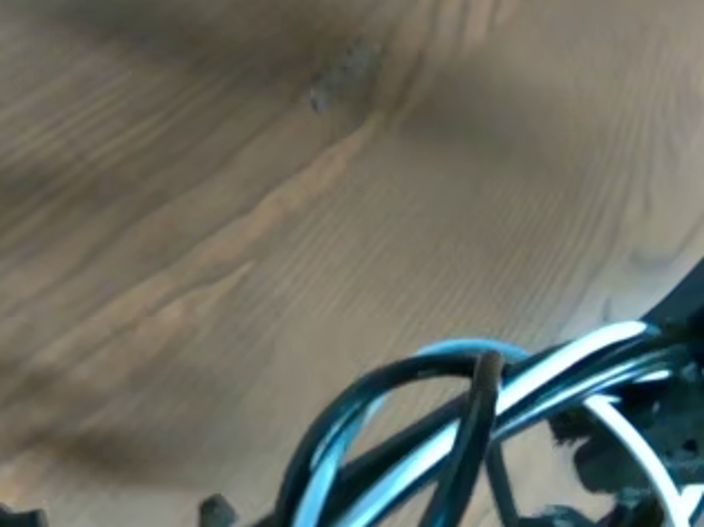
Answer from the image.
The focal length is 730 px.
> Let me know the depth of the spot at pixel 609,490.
Approximately 15.1 cm
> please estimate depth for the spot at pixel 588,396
Approximately 14.4 cm
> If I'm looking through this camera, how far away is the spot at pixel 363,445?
Approximately 35.5 cm
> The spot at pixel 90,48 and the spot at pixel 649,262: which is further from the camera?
The spot at pixel 649,262
